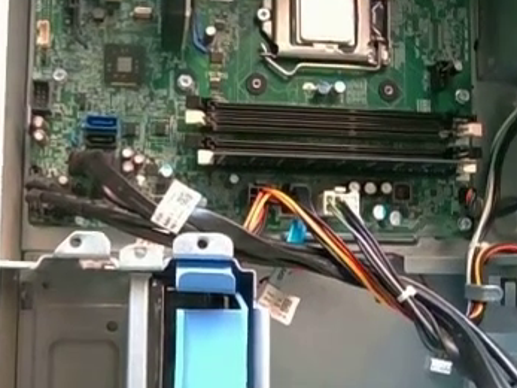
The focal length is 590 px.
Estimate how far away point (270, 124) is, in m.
0.310
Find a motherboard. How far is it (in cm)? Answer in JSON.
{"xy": [251, 27], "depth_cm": 32.1}
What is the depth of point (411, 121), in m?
0.320
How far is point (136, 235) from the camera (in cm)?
25.2
